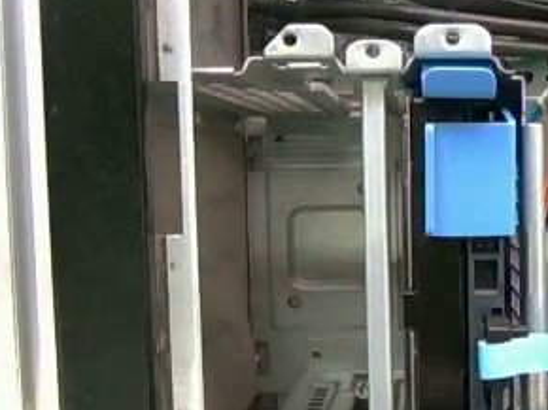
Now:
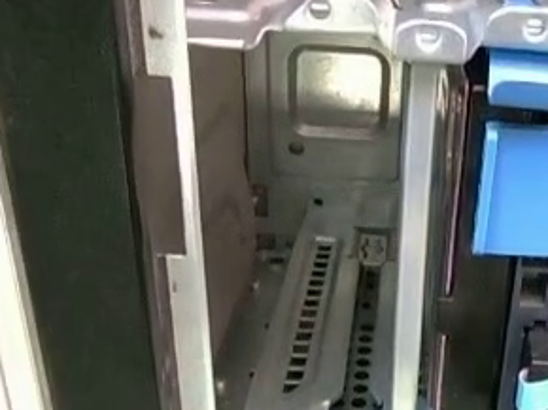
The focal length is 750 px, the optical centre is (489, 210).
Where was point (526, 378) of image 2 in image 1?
[485, 342]
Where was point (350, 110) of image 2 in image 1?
[342, 262]
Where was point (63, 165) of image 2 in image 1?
[90, 144]
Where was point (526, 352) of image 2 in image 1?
[486, 335]
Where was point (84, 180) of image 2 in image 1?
[105, 156]
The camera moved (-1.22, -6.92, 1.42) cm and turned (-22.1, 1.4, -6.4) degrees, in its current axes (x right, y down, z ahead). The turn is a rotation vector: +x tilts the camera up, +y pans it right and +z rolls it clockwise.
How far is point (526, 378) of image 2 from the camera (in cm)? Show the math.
Same point in image 1: (485, 342)
Lens distortion: small
With the camera's turn undone = (485, 342) rotated by (22.1, -1.4, 6.4) degrees = (468, 47)
Shift in y = 47 - 378 = -331 px
Pixels from centre = 47 - 210 = -163 px
Depth = (focal length * move down - pixels from centre * move ahead) / shift = (750 * (-6.92) - (-163) * 1.42) / (-331) = (-5190 - (-231.46)) / (-331) = -4958.54 / (-331) = 15.0 cm
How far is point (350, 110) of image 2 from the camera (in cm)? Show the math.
Same point in image 1: (342, 262)
Lens distortion: small
With the camera's turn undone = (342, 262) rotated by (22.1, -1.4, 6.4) degrees = (326, -55)
Shift in y = -55 - 110 = -165 px
Pixels from centre = -55 - 210 = -265 px
Depth = (focal length * move down - pixels from centre * move ahead) / shift = (750 * (-6.92) - (-265) * 1.42) / (-165) = (-5190 - (-376.3)) / (-165) = -4813.7 / (-165) = 29.2 cm
